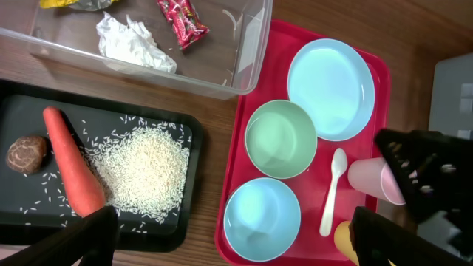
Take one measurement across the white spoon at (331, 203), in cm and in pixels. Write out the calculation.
Real size ~ 15.6 cm
Edges: (326, 236), (342, 149)
Size in pixels = sqrt((342 - 326)**2 + (236 - 149)**2) = 88 px
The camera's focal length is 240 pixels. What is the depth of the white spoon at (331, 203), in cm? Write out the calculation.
Distance from the camera = focal length * real size / size in pixels = 240 * 15.6 / 88 = 42.5 cm
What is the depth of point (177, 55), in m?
0.373
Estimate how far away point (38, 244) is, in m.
0.064
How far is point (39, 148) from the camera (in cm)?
29.5
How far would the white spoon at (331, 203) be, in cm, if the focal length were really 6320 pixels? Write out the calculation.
Distance from the camera = focal length * real size / size in pixels = 6320 * 15.6 / 88 = 1120.4 cm
